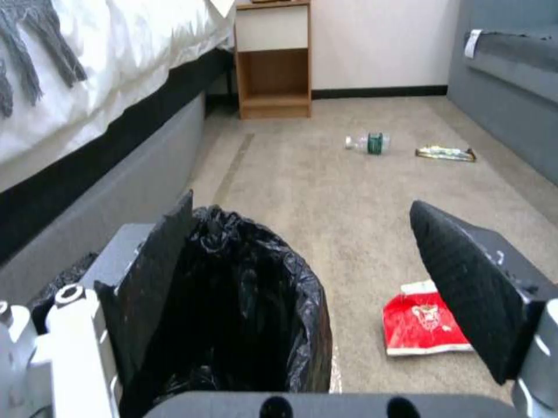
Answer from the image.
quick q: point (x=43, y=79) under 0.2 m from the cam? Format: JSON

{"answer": false}

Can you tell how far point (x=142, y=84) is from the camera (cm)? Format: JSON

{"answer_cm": 70.8}

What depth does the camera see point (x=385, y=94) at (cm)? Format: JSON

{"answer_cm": 175.6}

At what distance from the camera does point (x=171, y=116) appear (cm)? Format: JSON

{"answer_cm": 97.2}

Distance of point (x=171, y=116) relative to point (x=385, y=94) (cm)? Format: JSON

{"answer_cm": 133.0}

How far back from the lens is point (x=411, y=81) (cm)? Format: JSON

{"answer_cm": 170.8}

